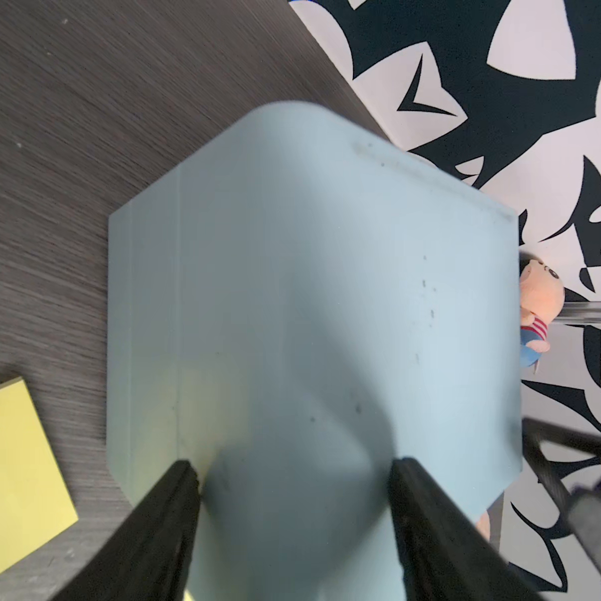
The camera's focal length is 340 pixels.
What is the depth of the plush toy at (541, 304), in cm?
52.5
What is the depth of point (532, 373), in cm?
72.8
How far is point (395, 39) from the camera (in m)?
0.331
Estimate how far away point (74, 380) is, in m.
0.185
